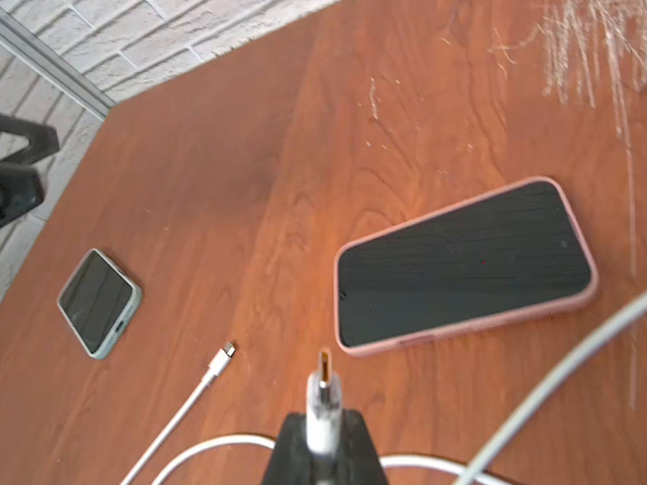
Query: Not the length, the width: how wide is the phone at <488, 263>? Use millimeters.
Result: 78 mm
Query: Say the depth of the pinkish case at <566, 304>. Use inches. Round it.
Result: 8 in
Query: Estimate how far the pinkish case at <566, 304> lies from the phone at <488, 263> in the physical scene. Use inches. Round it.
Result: 2 in
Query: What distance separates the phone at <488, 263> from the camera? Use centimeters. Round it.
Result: 25 cm
